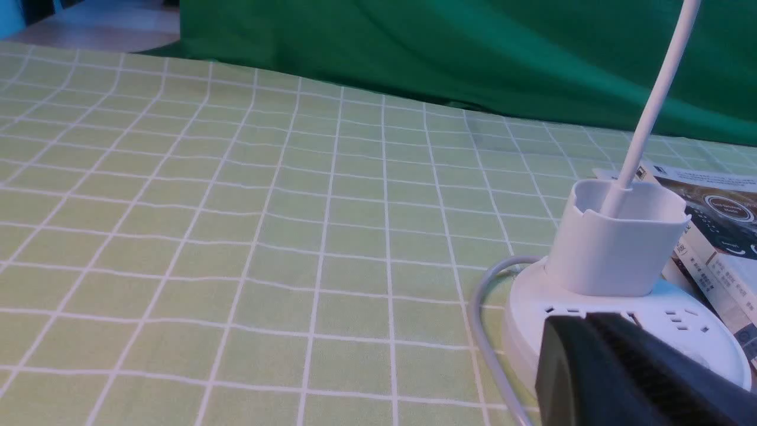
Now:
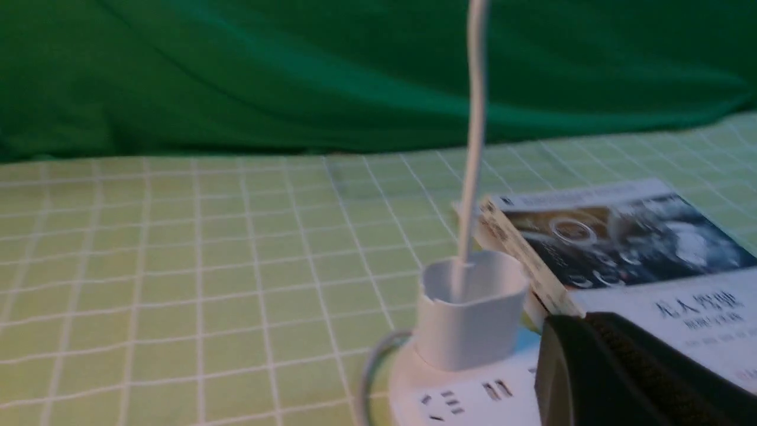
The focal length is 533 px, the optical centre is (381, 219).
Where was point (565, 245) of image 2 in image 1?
[719, 217]
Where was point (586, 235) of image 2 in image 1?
[744, 214]
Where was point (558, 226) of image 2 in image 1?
[713, 201]
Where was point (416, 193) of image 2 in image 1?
[554, 156]
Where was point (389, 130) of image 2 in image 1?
[535, 95]
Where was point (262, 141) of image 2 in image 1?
[407, 84]
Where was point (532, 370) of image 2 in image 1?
[669, 312]
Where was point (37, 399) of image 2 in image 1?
[176, 235]
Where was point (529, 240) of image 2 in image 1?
hidden
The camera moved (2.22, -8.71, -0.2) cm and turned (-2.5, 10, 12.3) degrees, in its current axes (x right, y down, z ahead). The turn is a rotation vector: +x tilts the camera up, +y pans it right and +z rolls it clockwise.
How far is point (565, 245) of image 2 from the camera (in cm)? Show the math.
Match in image 1: (719, 217)
Lens distortion: small
With the camera's turn undone = (719, 217) rotated by (2.5, -10, -12.3) degrees = (592, 138)
Parallax in y = 138 - 245 = -107 px
Pixels from centre = 138 - 219 = -81 px
Depth = (focal length * move down - pixels from centre * move ahead) / parallax = (533 * (-8.71) - (-81) * (-0.2)) / (-107) = (-4642.43 - 16.2) / (-107) = -4658.63 / (-107) = 43.5 cm
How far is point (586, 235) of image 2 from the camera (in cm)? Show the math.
Match in image 1: (744, 214)
Lens distortion: small
With the camera's turn undone = (744, 214) rotated by (2.5, -10, -12.3) degrees = (612, 131)
Parallax in y = 131 - 235 = -104 px
Pixels from centre = 131 - 219 = -88 px
Depth = (focal length * move down - pixels from centre * move ahead) / parallax = (533 * (-8.71) - (-88) * (-0.2)) / (-104) = (-4642.43 - 17.6) / (-104) = -4660.03 / (-104) = 44.8 cm
